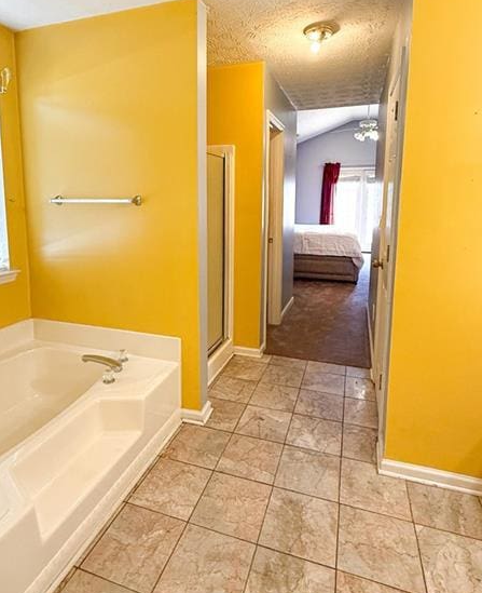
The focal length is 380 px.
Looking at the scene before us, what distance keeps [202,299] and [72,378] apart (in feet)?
3.12

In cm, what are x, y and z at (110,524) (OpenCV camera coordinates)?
(-53, 92, 158)

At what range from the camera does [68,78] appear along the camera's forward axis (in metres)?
2.12

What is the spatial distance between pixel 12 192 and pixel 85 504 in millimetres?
1854

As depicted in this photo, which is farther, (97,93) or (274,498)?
(97,93)

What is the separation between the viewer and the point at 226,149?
292 centimetres

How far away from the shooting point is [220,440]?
2.14 meters

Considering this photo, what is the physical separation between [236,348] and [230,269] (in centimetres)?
69

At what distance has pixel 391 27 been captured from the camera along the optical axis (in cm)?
220

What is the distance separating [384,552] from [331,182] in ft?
25.3

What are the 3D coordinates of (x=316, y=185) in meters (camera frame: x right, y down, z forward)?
(1.69, -2.52, 8.52)

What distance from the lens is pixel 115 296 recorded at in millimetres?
2313

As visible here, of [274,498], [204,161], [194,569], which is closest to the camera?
[194,569]

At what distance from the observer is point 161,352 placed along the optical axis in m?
2.28

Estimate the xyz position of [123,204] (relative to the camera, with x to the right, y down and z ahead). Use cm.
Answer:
(-68, -53, 217)

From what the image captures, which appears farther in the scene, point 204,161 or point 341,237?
point 341,237

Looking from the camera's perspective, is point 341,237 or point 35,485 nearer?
point 35,485

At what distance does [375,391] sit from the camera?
2.66 m

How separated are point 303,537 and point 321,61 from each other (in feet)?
9.65

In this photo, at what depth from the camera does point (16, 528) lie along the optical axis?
3.87ft

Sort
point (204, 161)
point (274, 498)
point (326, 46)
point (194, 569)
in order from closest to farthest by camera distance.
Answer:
point (194, 569), point (274, 498), point (204, 161), point (326, 46)

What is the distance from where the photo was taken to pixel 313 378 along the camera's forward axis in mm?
2890

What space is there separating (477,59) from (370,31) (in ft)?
3.46
